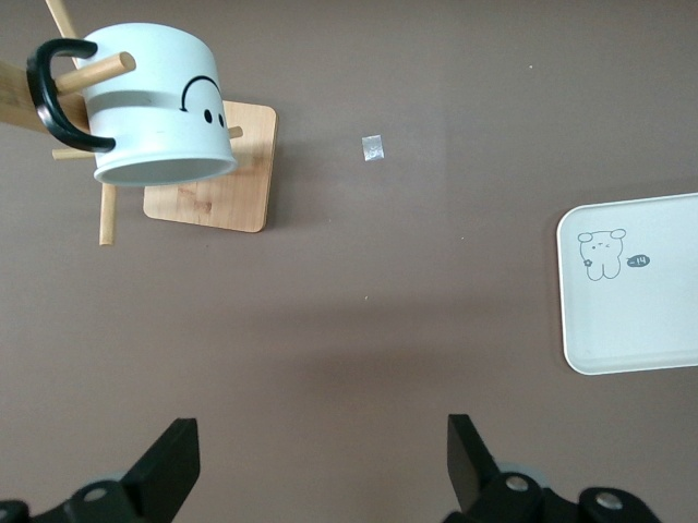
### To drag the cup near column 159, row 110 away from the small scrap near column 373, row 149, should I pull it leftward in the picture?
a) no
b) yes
b

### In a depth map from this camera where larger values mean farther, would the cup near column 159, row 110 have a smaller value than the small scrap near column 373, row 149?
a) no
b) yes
b

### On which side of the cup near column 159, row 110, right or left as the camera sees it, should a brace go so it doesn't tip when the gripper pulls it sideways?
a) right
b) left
a

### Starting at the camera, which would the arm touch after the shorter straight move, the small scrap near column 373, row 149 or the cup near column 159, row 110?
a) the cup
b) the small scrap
a

